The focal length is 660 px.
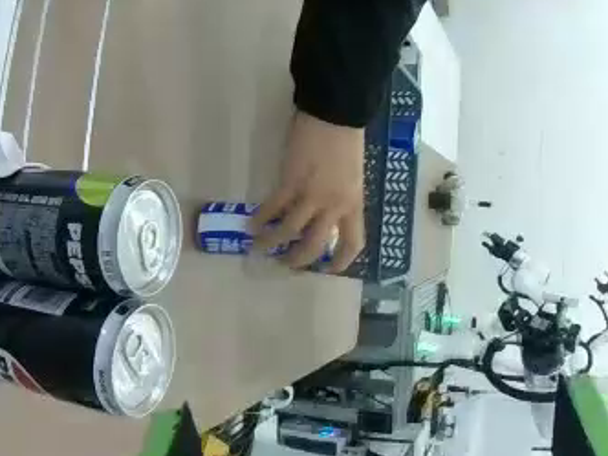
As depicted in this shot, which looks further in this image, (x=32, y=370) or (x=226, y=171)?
(x=226, y=171)

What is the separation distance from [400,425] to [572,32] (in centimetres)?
291.6

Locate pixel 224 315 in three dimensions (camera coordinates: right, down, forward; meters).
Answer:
(-0.087, 0.096, 0.717)

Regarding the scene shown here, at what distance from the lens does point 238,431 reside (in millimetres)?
1056

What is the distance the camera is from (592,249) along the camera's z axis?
4.007m

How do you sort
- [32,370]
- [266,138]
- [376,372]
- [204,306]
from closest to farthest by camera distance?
[32,370], [204,306], [266,138], [376,372]

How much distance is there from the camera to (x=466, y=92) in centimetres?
435.8

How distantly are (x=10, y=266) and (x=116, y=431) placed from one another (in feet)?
0.886

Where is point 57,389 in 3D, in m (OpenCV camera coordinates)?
(-0.117, 0.076, 0.294)

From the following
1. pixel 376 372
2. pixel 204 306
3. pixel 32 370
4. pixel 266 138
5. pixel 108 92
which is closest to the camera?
pixel 32 370

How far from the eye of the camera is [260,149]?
30.31 inches

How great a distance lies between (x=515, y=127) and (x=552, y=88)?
36.2 cm

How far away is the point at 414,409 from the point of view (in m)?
2.772

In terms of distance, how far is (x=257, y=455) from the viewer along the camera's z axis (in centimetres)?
107.1

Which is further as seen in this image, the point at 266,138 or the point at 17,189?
the point at 266,138

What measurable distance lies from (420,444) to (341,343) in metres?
1.888

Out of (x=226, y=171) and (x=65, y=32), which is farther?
(x=226, y=171)

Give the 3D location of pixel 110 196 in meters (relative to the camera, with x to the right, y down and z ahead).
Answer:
(-0.085, -0.013, 0.284)

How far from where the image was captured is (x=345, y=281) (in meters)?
1.140

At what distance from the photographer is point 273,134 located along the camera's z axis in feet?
2.642

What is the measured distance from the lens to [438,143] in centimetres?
287.9

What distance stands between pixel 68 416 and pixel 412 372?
7.758ft

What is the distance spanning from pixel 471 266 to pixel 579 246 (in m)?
0.731
